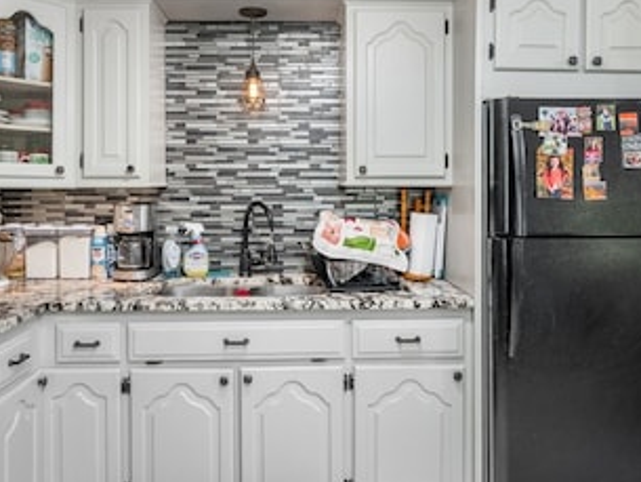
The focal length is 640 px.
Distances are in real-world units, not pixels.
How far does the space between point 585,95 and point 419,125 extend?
0.65 meters

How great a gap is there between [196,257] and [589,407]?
1659 millimetres

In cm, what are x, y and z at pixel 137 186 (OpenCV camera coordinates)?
(-79, -24, 275)

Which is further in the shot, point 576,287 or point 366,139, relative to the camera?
point 366,139

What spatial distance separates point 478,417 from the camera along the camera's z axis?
2510mm

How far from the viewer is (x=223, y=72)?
302 centimetres

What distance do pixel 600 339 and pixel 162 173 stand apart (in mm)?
1914

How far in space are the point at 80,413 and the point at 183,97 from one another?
1.47 meters

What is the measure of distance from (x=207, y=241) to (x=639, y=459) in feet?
6.43

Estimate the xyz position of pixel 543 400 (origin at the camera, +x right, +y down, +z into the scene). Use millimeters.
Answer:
(783, 551, 2369)

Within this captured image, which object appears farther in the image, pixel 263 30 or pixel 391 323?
pixel 263 30

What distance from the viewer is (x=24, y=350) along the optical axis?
2.25m

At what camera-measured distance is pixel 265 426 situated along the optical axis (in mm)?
2501

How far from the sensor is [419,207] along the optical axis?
2.98 metres

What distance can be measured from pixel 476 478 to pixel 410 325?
62cm

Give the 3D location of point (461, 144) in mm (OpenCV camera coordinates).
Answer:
(573, -402, 2621)

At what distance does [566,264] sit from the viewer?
7.55ft

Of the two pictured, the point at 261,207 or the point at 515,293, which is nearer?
the point at 515,293

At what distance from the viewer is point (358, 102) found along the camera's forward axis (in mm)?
2701

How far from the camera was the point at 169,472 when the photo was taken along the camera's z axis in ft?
8.19

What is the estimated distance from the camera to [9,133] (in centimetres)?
253
